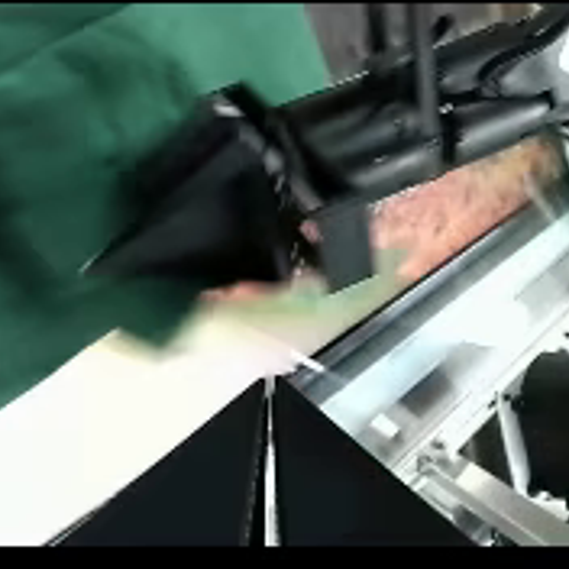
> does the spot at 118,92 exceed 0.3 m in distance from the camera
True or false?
true
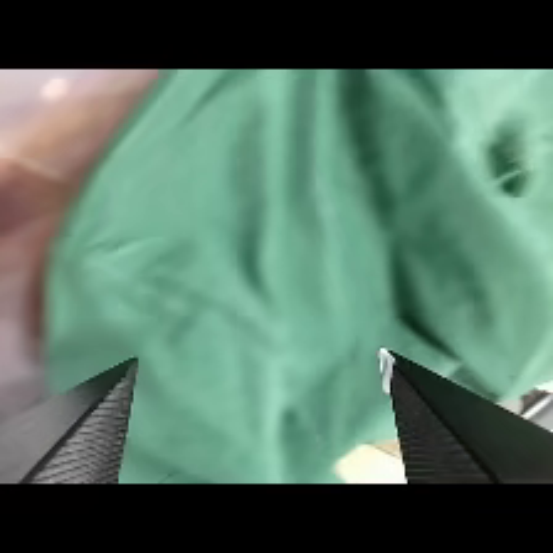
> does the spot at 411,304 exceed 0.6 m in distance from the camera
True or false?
false
